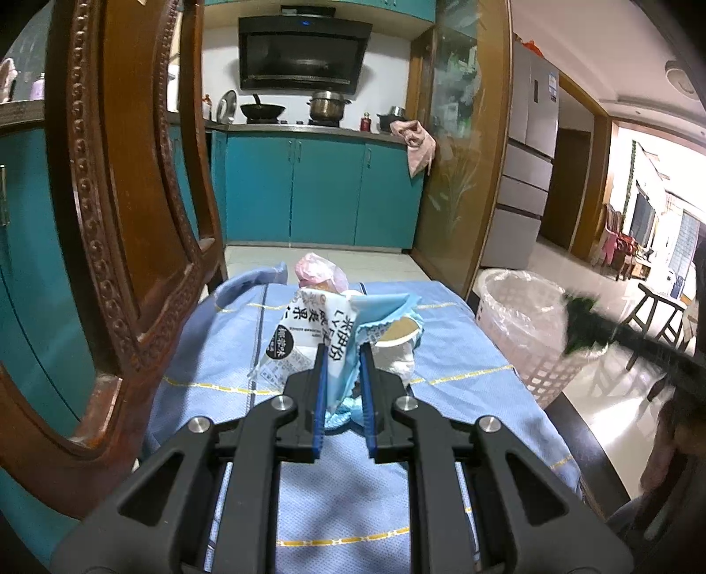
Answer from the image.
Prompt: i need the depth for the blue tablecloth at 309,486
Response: 172 millimetres

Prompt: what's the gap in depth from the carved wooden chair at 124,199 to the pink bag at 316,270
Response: 241 millimetres

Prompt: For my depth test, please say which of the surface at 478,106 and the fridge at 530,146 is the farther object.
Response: the fridge at 530,146

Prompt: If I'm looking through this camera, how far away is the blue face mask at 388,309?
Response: 121 millimetres

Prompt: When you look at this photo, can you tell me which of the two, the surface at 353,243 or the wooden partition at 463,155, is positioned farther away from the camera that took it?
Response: the surface at 353,243

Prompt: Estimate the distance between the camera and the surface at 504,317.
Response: 329 millimetres

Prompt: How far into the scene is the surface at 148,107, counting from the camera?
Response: 170 millimetres

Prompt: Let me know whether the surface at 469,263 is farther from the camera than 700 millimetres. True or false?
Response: true

